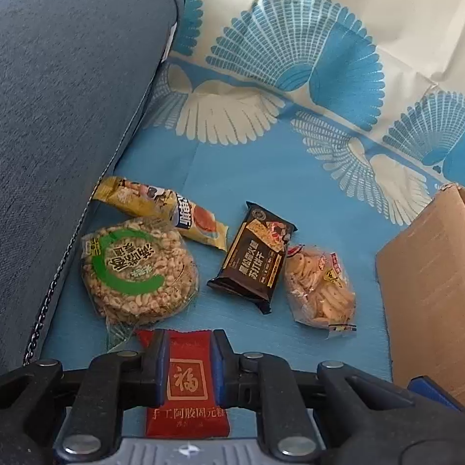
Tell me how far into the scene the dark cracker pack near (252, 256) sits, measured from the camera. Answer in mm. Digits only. 299
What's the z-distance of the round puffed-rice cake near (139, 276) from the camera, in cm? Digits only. 24.9
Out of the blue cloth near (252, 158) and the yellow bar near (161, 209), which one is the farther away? blue cloth
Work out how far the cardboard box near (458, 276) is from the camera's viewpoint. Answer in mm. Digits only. 240
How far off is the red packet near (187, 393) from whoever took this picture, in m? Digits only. 0.216
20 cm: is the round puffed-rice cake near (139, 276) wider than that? Nope
